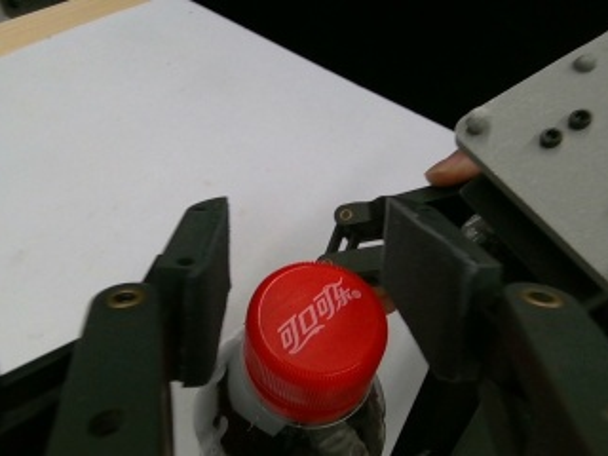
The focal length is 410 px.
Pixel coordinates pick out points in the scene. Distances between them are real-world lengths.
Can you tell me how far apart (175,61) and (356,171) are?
23.7 centimetres

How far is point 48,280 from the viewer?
0.270m

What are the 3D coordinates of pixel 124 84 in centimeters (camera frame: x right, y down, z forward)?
(-18.2, -14.6, 40.7)

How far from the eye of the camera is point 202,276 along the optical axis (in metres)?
0.081

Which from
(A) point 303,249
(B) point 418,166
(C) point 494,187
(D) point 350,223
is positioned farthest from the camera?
(B) point 418,166

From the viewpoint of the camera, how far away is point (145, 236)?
30.8 centimetres

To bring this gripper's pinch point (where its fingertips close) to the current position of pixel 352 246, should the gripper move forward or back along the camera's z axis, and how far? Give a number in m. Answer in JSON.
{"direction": "forward", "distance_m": 0.063}

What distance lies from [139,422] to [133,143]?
1.158ft

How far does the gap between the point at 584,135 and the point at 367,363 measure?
3.10 inches

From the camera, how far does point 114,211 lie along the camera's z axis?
31.4 cm

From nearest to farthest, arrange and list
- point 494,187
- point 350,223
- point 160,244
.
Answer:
point 494,187 < point 350,223 < point 160,244

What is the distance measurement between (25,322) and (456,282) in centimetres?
27.2

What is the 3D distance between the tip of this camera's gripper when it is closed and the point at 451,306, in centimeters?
4.1

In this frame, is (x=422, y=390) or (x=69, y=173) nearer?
(x=422, y=390)

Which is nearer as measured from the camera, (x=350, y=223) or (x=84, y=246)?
(x=350, y=223)

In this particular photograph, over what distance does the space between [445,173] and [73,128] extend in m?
0.333

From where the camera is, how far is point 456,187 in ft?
0.531

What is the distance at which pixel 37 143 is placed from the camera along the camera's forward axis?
338 mm

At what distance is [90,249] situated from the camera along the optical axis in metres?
0.291

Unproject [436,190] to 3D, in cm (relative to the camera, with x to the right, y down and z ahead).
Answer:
(5.1, -1.4, 16.4)

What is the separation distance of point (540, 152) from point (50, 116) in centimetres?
39.2

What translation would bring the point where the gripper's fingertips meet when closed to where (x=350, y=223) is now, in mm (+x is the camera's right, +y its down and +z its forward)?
(16, -9, 55)

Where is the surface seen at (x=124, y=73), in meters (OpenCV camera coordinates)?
(-0.187, -0.162, 0.418)

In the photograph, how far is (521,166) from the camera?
11.0 centimetres

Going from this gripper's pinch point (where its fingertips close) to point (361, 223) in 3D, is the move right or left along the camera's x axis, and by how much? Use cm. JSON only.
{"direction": "right", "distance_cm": 2.0}

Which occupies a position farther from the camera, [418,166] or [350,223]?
[418,166]

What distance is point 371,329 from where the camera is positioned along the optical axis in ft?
0.316
